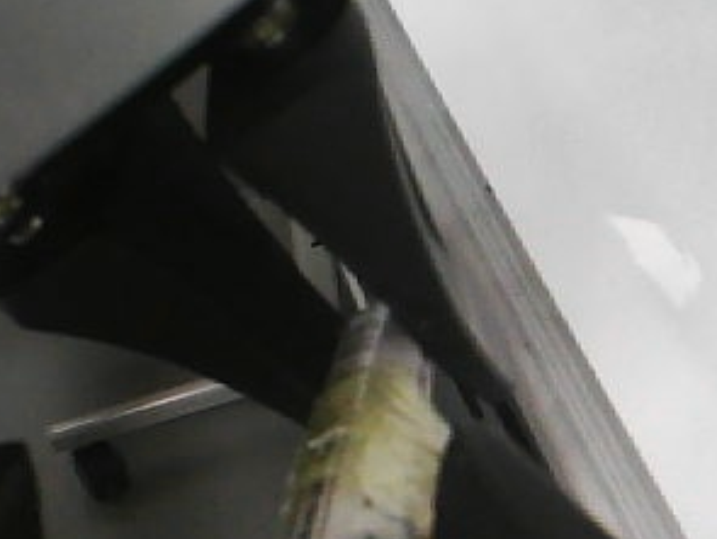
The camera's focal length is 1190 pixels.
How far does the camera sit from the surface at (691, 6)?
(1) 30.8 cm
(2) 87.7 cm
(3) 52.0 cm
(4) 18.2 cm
(1) 30.8 cm

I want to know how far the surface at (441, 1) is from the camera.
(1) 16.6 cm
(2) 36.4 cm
(2) 36.4 cm

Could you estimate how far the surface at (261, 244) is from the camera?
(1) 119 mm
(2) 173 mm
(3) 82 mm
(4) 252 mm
(2) 173 mm

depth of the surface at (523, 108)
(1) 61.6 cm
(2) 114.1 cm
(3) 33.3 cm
(3) 33.3 cm

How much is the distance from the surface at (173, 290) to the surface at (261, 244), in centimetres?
2.0 cm

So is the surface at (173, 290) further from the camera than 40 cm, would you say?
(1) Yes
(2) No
(2) No

